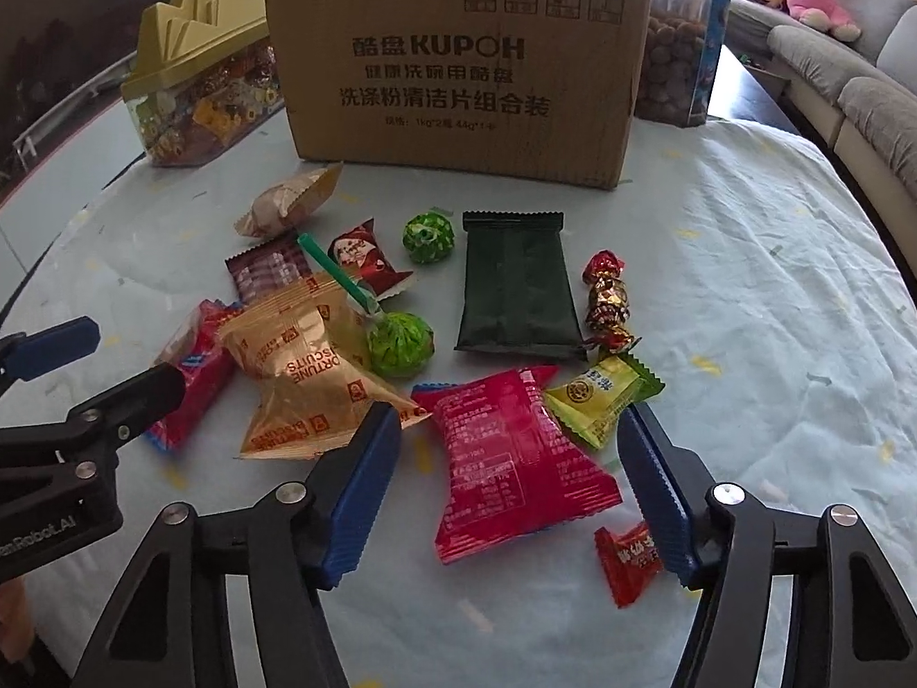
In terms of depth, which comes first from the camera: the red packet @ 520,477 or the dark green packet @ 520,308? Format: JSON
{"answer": "red packet"}

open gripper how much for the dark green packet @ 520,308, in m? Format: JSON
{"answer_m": 0.046}

